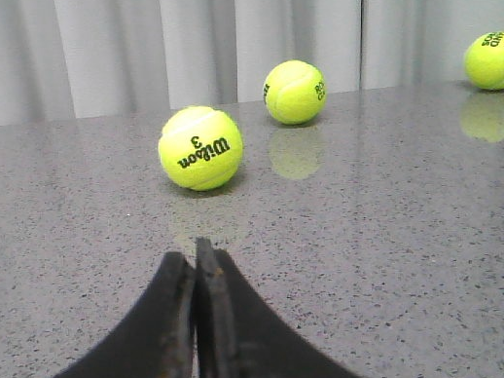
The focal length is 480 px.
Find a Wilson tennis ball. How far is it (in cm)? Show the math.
Location: (486, 54)
Edge pixels: (484, 35), (484, 88)
Span in pixels = 88 − 35 = 53 px
Real span ≈ 6.0 cm
Depth = focal length × real span / span in pixels = 480 × 6.0 / 53 = 54.3 cm
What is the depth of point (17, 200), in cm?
43.9
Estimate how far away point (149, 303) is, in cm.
9.3
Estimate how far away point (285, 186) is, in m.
0.390
